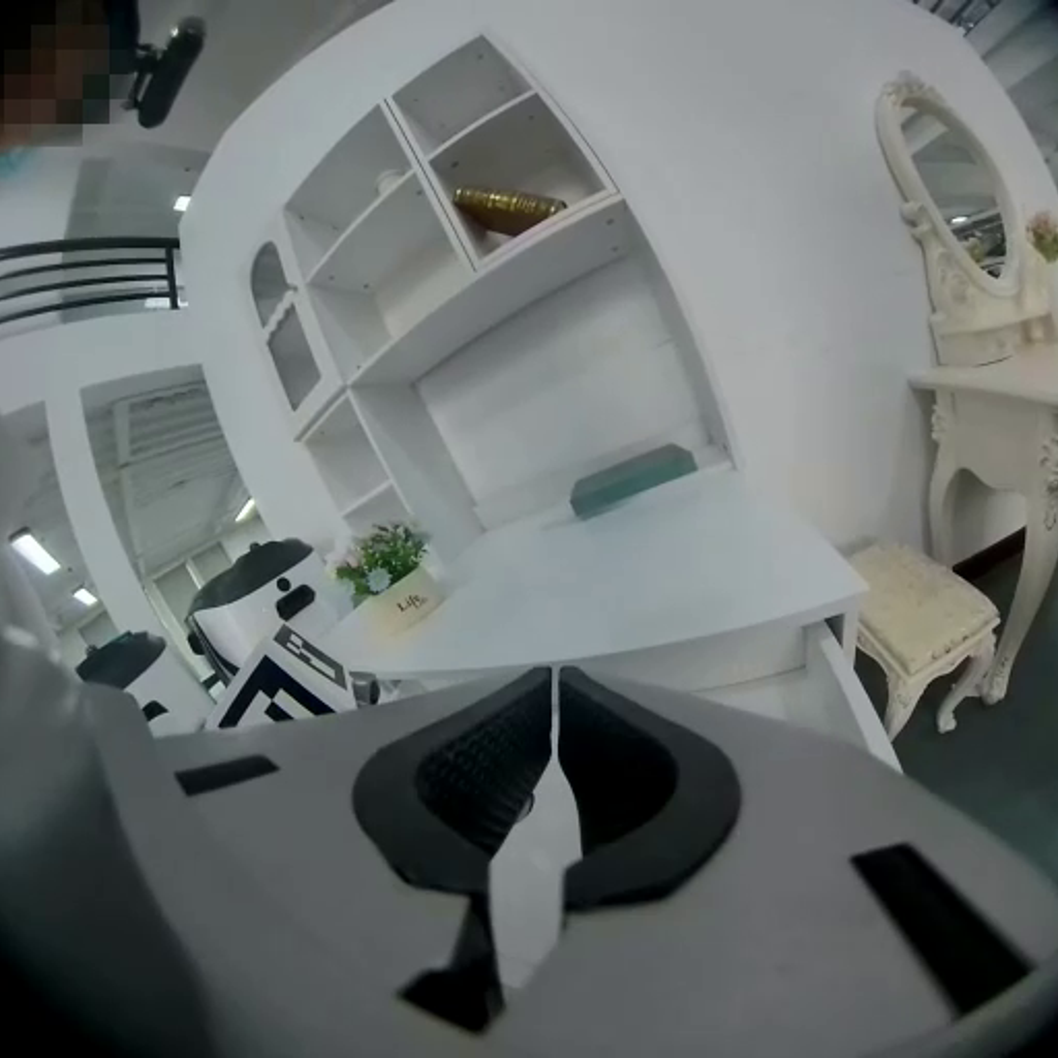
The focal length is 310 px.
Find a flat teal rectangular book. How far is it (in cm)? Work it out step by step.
Location: (633, 482)
Edge pixels: (571, 504), (691, 453)
Span in the image = √((691 − 571)² + (504 − 453)²) = 130 px
Physical span ≈ 24.9 cm
Distance = focal length × physical span ÷ span in the image = 310 × 24.9 ÷ 130 = 59.4 cm
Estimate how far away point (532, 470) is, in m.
0.85
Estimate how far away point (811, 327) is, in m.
0.54
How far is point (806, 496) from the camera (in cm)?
69.2
